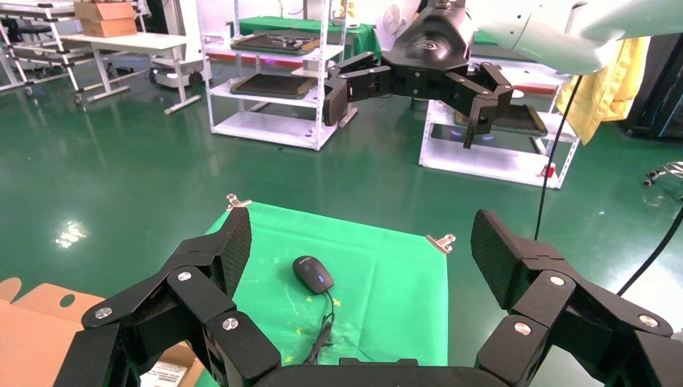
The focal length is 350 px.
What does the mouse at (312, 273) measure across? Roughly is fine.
roughly 5 centimeters
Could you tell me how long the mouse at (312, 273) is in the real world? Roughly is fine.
9 centimeters.
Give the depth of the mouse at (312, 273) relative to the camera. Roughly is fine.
Roughly 71 centimeters.
